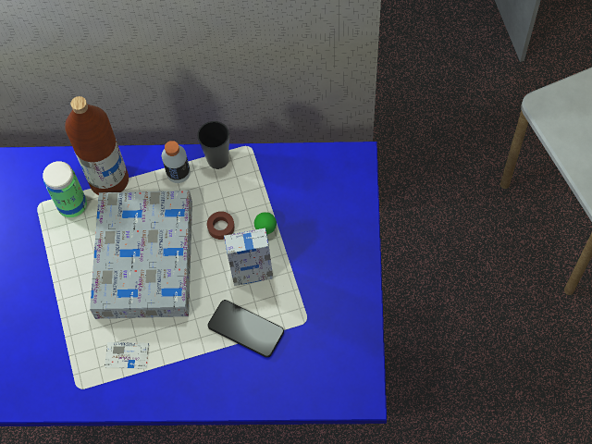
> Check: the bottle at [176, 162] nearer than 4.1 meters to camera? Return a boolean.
true
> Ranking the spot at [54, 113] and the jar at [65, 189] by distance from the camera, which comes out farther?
spot at [54, 113]
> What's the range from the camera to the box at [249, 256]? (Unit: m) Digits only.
2.14
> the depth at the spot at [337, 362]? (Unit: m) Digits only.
2.18
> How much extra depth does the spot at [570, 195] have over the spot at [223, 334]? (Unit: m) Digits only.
1.06
